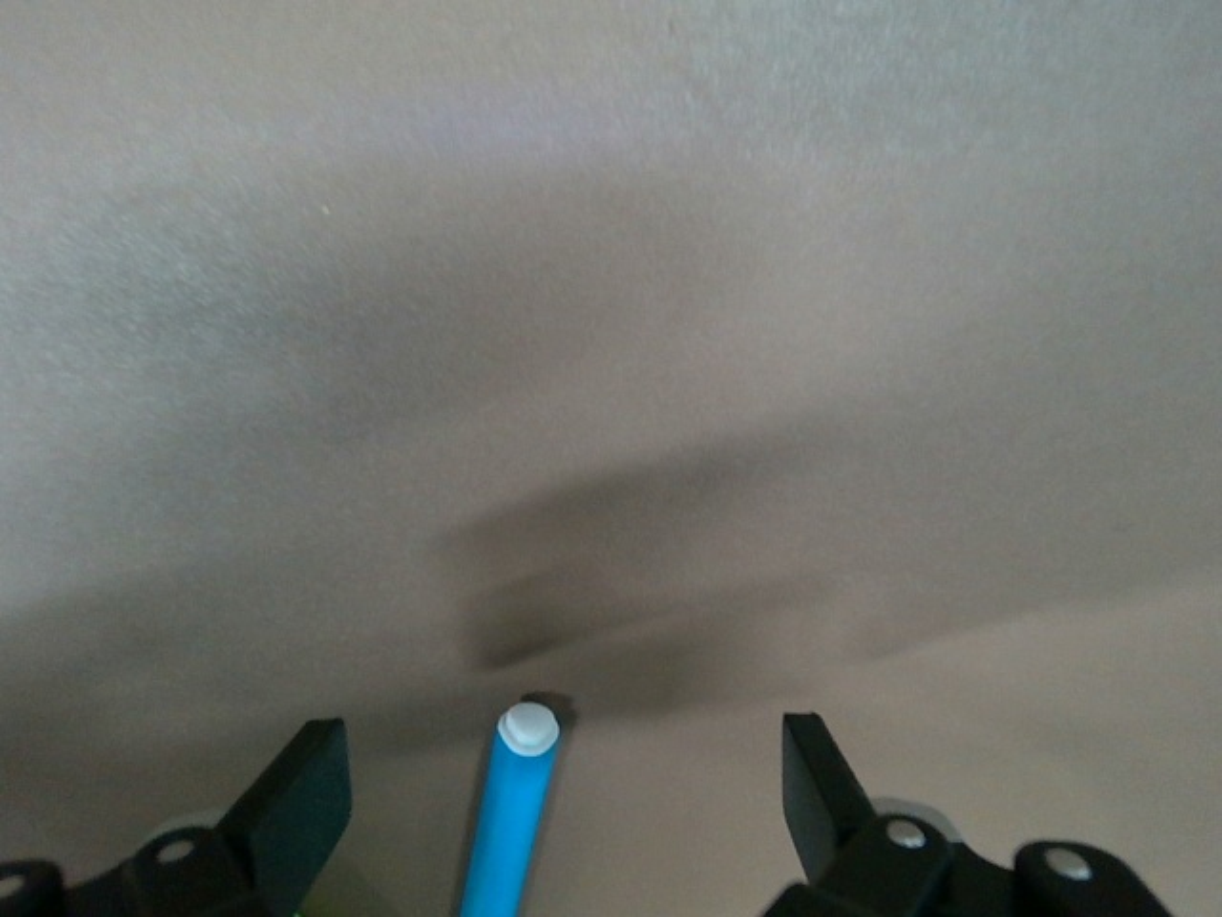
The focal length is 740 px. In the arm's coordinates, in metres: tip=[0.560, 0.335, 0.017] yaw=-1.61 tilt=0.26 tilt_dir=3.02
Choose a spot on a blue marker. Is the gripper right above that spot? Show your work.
Blue marker: at (527, 730)
Spot straight below the gripper: (572, 667)
Offset right in the image ~ -0.012 m
Offset up in the image ~ -0.012 m
Image right, in the arm's axes = (cos(yaw), sin(yaw)) = (cos(-1.61), sin(-1.61)) = (-0.039, -0.999)
Image up, in the arm's axes = (-sin(yaw), cos(yaw)) = (0.999, -0.039)
Move = offset right * image right + offset up * image up = -0.012 * (-0.039, -0.999) + (-0.012) * (0.999, -0.039) = (-0.012, 0.012) m
Goal = tip + move = (0.560, 0.335) + (-0.012, 0.012) = (0.548, 0.347) m
Distance to move = sqrt((-0.012)**2 + 0.012**2) = 0.017 m
Lined up (within 0.02 m)? 0.017 < 0.02, so yes
